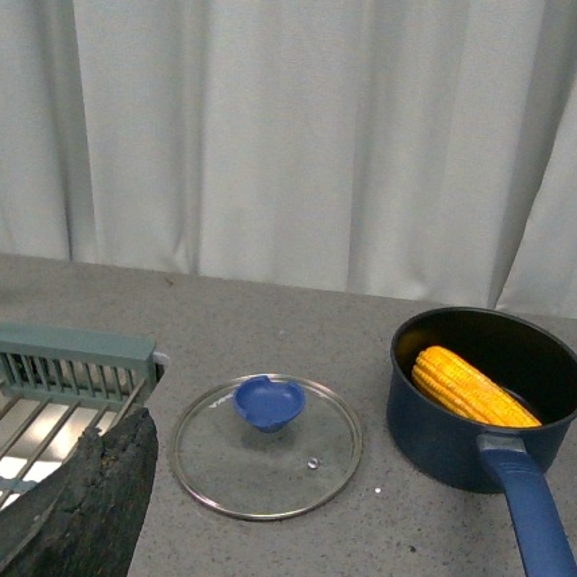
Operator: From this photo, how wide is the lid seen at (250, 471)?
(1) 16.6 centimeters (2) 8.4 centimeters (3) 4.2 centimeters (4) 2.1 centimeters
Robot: (1) 16.6 centimeters
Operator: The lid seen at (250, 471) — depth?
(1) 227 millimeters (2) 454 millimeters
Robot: (2) 454 millimeters
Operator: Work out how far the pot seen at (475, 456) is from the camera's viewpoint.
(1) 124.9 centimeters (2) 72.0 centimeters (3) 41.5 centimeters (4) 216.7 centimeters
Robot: (3) 41.5 centimeters
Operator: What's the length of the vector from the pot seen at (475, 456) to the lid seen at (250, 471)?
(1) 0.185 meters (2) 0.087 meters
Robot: (1) 0.185 meters
